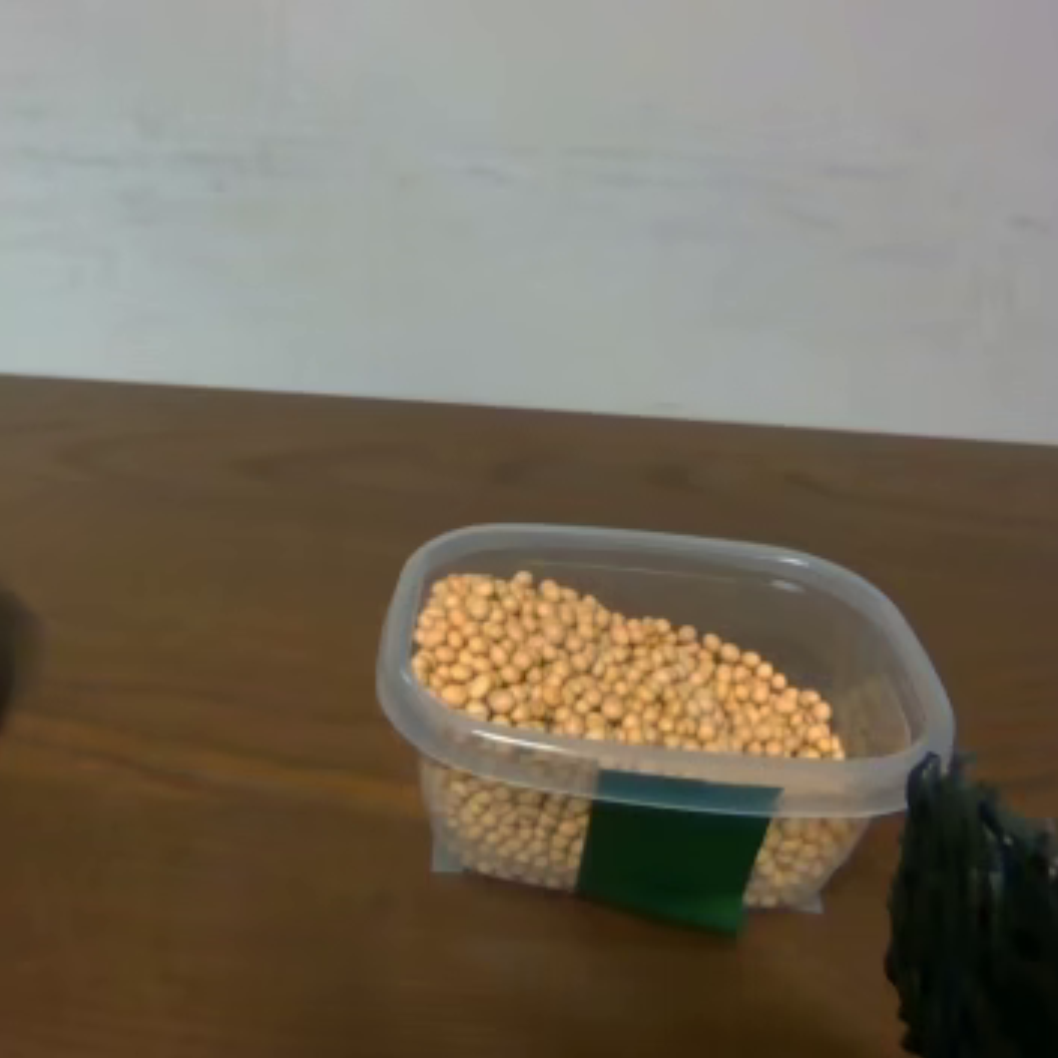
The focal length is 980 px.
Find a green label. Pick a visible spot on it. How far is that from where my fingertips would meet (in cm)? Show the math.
Where the fingertips would meet: pixel (388, 895), depth: about 9.5 cm
Green label: pixel (662, 858), depth: about 26.6 cm
Ahead = object depth - fingertip depth = 26.6 - 9.5 = 17.1 cm
Right of the fingertips: about 7.5 cm
Down from the fingertips: about 5.3 cm
Distance = sqrt(ahead^2 + right^2 + down^2) = sqrt(17.1^2 + 7.5^2 + 5.3^2) = 19.4 cm
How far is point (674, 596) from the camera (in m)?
0.33
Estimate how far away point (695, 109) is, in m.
0.51
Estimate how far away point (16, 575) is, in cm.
44.0
